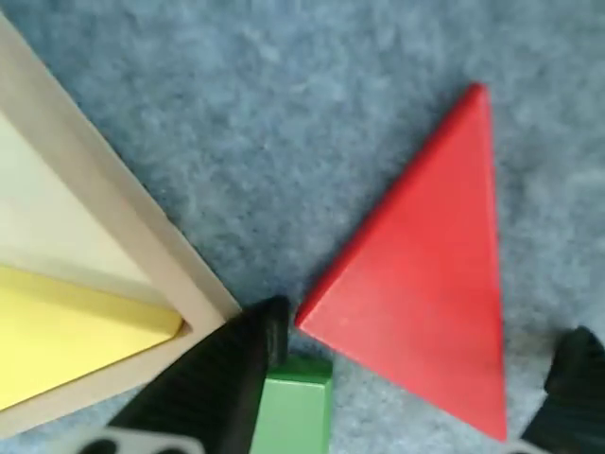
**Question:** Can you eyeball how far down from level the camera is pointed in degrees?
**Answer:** 60

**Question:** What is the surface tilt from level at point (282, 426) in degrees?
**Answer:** 1

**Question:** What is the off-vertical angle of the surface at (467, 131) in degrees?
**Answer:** 88

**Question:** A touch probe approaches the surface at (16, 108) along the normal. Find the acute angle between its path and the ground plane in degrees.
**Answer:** 87

